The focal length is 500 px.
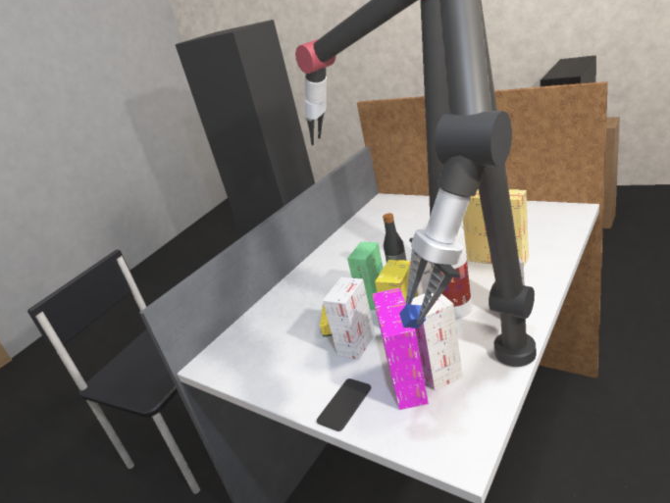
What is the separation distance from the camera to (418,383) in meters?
1.053

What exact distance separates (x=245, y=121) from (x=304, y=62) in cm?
89.4

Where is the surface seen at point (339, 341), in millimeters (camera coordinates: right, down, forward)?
(12, 226, 1249)

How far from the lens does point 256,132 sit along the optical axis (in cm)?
222.3

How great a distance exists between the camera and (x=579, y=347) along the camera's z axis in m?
1.990

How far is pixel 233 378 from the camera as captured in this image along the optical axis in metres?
1.291

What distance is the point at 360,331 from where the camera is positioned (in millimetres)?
1248

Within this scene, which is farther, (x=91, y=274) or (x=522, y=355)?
(x=91, y=274)

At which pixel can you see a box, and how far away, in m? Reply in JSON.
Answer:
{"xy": [438, 343], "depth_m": 1.060}

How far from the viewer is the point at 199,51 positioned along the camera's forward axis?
2157mm

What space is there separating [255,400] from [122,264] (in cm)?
112.1

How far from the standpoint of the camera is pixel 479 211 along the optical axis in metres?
1.421

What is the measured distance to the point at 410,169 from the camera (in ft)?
6.514

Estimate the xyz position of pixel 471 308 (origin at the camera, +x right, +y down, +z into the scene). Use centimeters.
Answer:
(35.9, 15.0, 131.9)

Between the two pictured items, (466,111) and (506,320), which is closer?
(466,111)

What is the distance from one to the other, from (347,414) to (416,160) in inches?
45.33

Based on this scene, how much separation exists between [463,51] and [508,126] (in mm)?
115

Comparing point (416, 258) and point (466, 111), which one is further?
point (416, 258)
